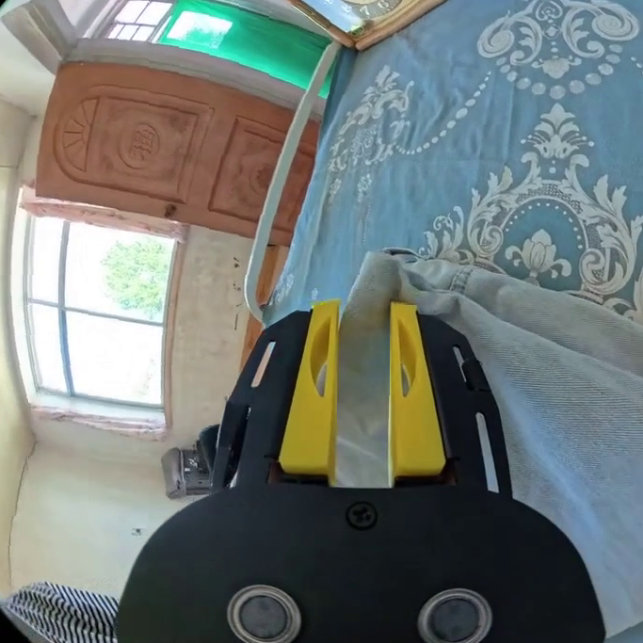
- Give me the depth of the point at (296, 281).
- 71.4 centimeters
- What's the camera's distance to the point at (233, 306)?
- 327.6 centimeters
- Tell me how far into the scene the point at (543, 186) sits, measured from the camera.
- 18.4 centimeters
